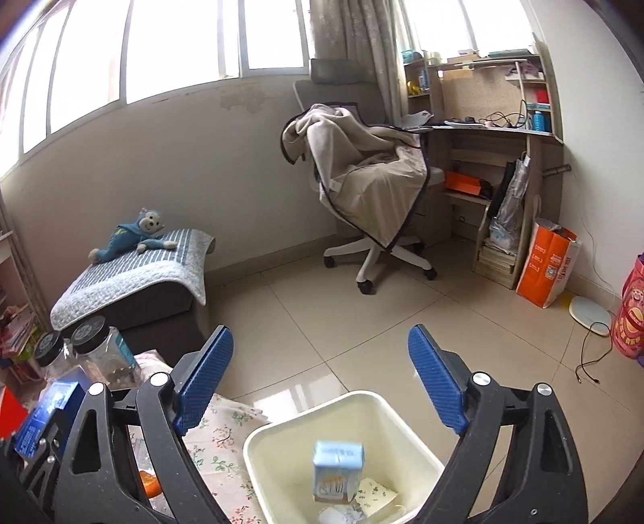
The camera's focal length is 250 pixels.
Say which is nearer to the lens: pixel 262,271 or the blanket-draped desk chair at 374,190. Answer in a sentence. The nearer one is the blanket-draped desk chair at 374,190.
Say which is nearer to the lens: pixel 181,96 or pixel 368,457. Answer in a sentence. The nearer one is pixel 368,457.
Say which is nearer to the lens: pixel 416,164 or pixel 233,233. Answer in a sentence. The nearer one is pixel 416,164.
